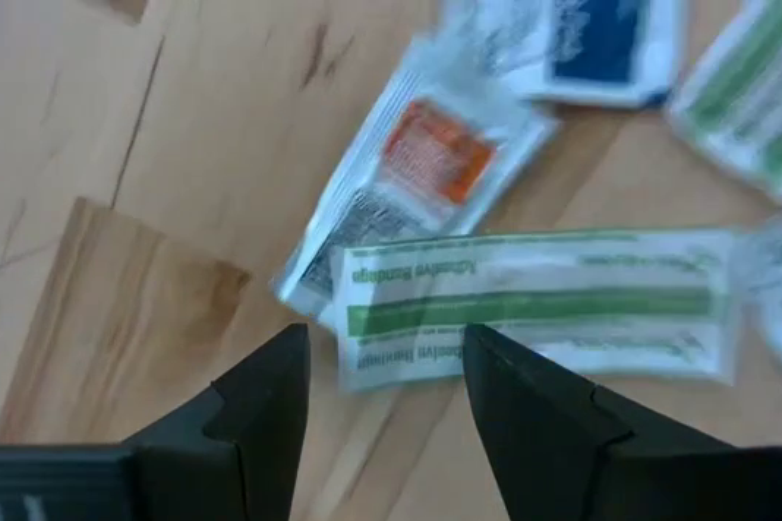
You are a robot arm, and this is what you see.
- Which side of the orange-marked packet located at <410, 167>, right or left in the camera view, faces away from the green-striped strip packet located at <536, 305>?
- Left.
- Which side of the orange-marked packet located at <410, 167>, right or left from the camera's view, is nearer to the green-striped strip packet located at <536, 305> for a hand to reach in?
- Right.
